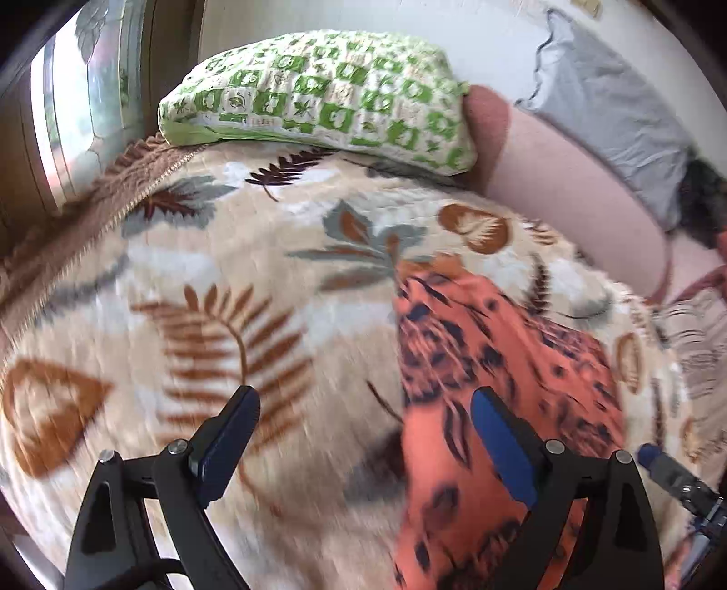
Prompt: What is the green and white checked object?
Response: A pillow.

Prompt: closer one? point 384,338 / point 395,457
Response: In this photo, of point 384,338 and point 395,457, the one closer to the camera is point 395,457.

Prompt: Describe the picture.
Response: A gripper is over a bed with a beige leaf-patterned cover, a folded orange-red cloth with dark floral print, and pillows near the far end.

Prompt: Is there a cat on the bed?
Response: No, there is no cat on the bed.

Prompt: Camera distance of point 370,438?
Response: Point 370,438 appears at a camera distance of 16.7 cm.

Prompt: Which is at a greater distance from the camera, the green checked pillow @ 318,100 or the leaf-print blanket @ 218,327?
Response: Given the green checked pillow @ 318,100 and the leaf-print blanket @ 218,327, the farther one from the lens is the green checked pillow.

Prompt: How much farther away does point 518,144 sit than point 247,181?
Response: Depth-wise, point 518,144 exceeds point 247,181 by 10.3 cm.

